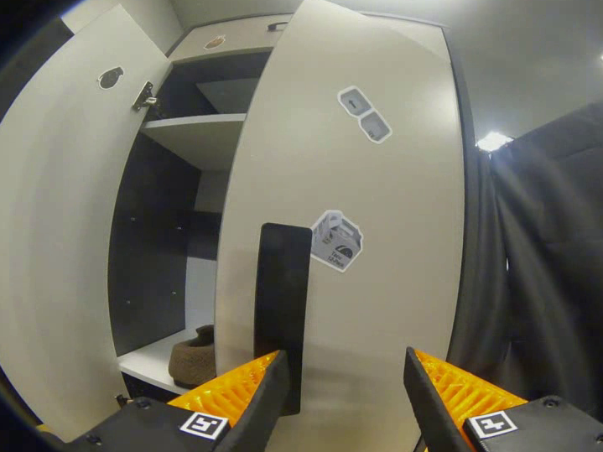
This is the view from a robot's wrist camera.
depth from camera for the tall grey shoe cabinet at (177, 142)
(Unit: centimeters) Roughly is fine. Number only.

46

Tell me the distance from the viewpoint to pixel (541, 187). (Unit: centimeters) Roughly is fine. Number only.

77

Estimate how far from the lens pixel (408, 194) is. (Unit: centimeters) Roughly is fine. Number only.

28

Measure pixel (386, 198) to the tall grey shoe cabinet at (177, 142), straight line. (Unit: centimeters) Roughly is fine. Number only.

41

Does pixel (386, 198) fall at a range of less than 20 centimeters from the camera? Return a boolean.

false

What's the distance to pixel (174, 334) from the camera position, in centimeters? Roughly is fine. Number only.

56

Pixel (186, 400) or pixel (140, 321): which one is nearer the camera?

pixel (186, 400)

